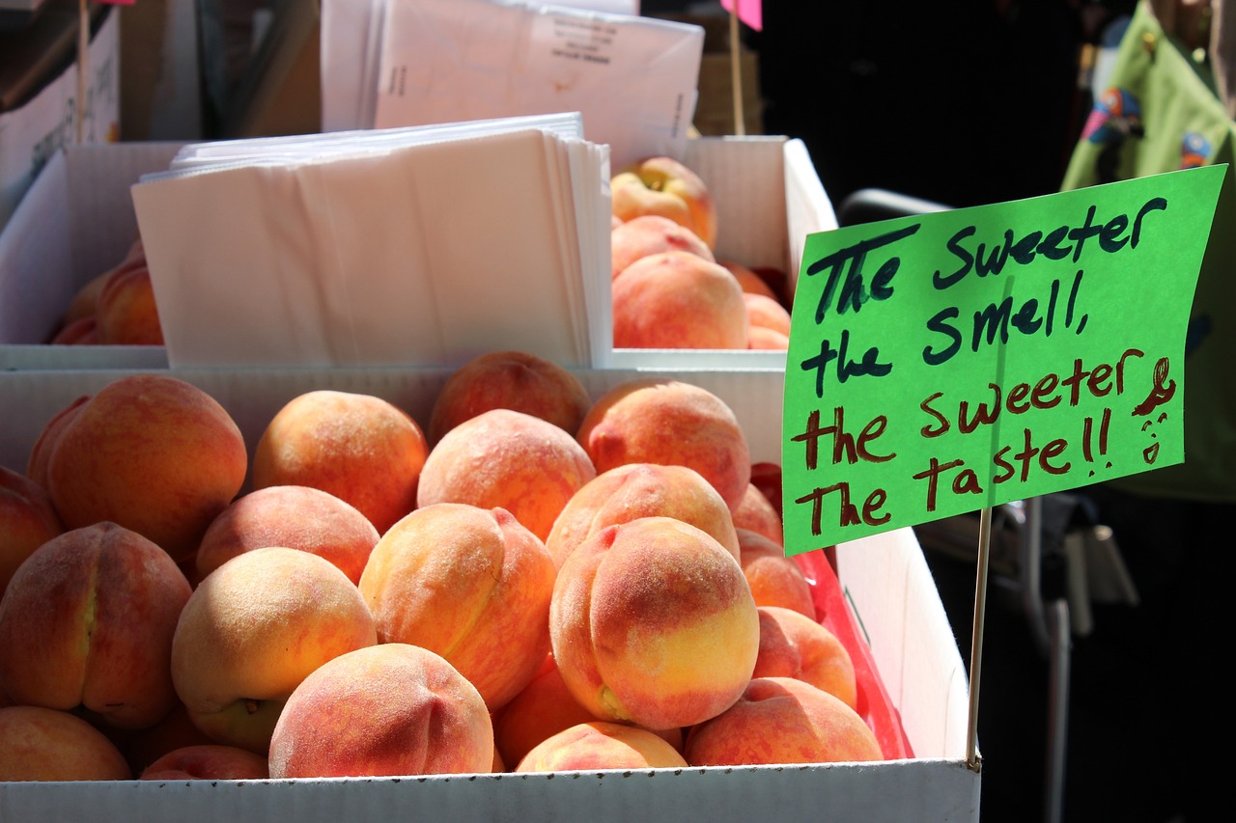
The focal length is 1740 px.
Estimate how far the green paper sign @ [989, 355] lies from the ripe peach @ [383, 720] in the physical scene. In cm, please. About 24.4cm
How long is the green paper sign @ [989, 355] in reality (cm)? About 16.6cm
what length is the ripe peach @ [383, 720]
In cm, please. About 7.4cm
